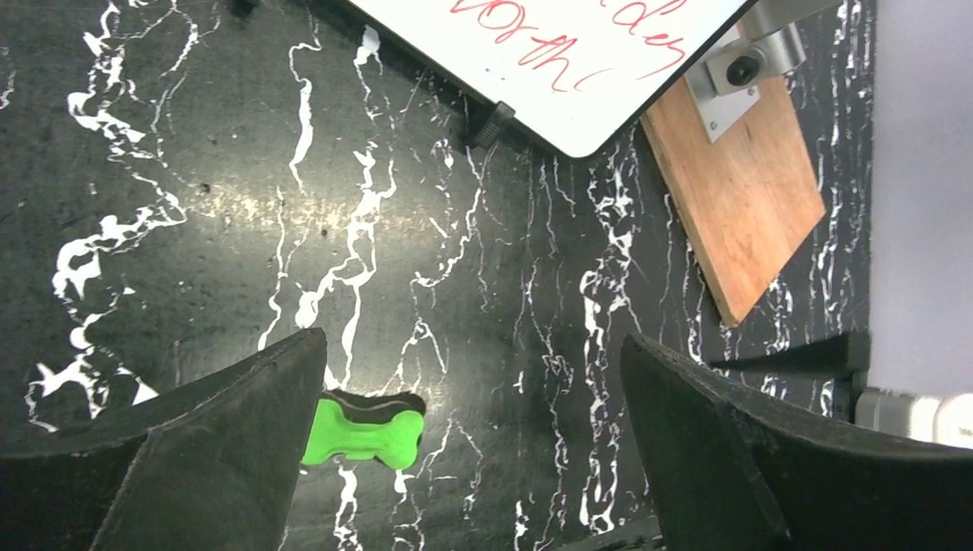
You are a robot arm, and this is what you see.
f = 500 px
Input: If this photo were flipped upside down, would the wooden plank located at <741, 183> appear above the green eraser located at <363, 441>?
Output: no
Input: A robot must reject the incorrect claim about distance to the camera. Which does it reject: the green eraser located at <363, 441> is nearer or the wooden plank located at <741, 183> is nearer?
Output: the wooden plank is nearer
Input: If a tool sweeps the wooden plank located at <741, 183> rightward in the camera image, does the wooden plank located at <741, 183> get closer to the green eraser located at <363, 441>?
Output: no
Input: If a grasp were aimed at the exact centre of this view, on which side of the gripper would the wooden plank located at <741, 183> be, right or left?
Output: right
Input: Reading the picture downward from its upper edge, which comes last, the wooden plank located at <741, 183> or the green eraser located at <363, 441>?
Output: the green eraser
